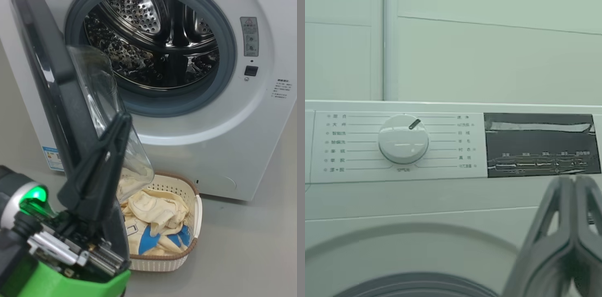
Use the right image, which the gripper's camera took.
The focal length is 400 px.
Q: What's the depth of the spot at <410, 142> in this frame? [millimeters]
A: 453 millimeters
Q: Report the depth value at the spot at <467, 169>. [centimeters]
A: 45.9 centimeters
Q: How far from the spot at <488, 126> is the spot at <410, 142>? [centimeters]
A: 8.5 centimeters
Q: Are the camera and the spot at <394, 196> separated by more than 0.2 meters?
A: Yep
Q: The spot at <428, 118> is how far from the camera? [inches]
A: 18.3 inches
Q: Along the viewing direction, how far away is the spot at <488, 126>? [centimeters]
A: 46.6 centimeters
